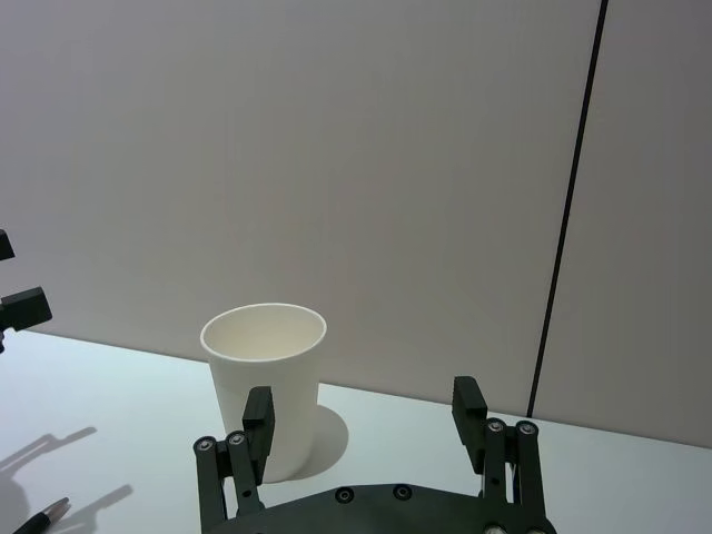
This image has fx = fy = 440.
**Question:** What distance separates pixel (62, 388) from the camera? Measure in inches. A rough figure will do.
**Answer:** 17

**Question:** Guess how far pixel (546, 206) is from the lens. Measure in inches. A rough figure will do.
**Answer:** 13

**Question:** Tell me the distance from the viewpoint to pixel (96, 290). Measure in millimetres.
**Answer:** 490

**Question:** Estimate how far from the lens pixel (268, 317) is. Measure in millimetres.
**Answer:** 356

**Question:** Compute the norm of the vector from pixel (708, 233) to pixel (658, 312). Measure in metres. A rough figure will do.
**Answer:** 0.07

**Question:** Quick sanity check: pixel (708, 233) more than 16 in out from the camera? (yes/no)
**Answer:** no

